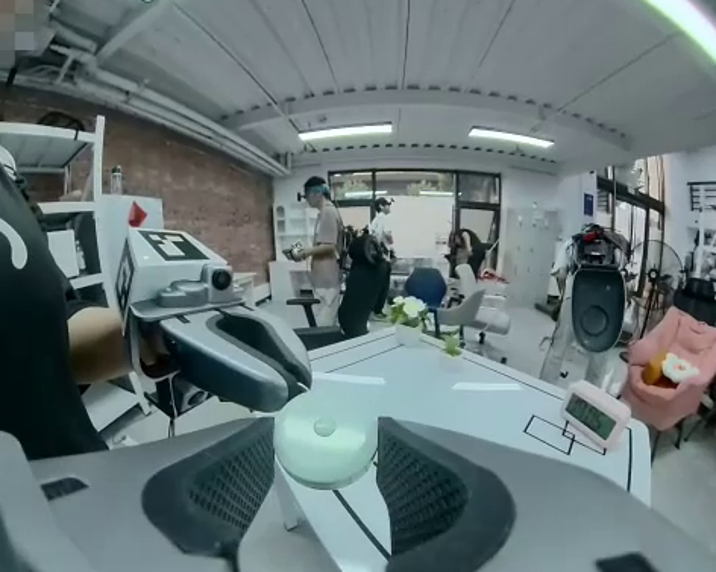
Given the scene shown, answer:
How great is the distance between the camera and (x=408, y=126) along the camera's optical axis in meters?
3.299

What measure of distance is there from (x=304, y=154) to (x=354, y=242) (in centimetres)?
392.1

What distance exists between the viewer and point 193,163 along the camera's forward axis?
7.493 ft

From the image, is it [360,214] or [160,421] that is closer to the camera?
[160,421]

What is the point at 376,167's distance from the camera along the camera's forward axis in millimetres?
4388

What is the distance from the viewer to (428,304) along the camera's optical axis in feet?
7.895

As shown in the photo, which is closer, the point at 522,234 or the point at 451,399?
the point at 451,399

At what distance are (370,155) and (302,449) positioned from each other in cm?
495.5

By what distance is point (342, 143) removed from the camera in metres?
3.958

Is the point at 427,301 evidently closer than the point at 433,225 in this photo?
Yes

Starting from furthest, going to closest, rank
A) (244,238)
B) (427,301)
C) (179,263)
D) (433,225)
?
(433,225), (244,238), (427,301), (179,263)

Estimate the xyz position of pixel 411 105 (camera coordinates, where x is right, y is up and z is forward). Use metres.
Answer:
(0.677, 2.095, 2.346)

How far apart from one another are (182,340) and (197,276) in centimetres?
7.3

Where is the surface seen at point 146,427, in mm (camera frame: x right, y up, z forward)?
(-1393, -932, 968)

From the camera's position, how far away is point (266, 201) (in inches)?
166.58

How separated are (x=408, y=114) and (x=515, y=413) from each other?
3.709 meters

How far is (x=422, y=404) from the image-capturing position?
0.436 m

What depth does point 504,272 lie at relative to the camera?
4.172 meters

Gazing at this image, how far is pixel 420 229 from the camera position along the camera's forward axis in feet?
14.831

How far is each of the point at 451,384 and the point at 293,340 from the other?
47.7cm

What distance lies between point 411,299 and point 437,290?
187.0cm

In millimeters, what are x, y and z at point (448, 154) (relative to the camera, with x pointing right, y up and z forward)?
(1798, 2570, 4157)

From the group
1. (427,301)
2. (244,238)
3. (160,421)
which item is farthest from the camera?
(244,238)
